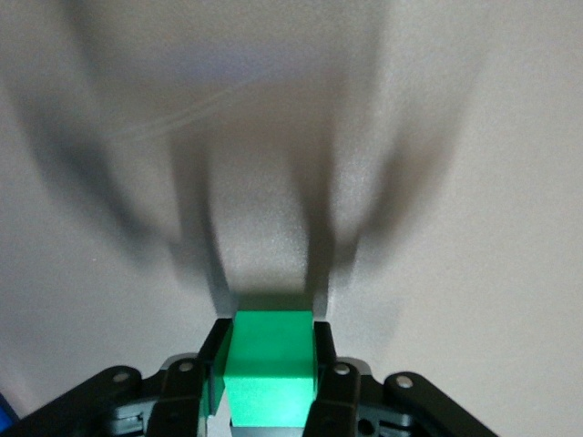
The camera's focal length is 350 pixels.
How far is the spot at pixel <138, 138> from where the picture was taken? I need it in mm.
Roughly 121 mm.
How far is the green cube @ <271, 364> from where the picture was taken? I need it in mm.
131 mm, roughly.
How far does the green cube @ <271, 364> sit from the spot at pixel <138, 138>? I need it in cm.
9.4 cm
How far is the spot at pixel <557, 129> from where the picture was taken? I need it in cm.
That's 11.3 cm.
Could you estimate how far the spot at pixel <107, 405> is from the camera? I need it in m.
The spot at pixel <107, 405> sits about 0.099 m away.
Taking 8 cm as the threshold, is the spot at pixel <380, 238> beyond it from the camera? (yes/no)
Yes
